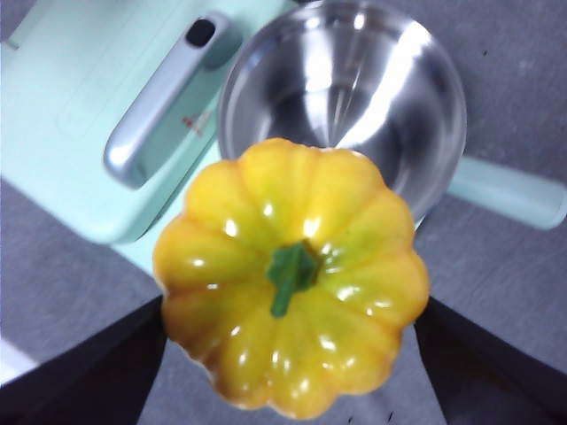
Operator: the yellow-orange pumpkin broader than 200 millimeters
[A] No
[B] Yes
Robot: A
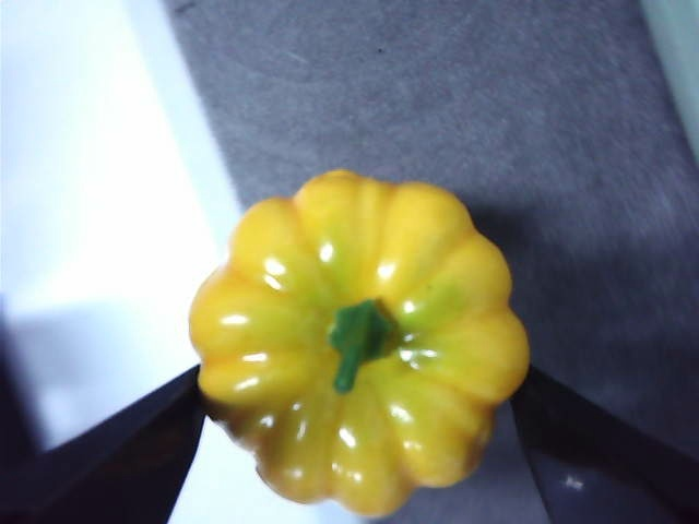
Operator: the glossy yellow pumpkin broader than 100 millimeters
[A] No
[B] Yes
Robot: A
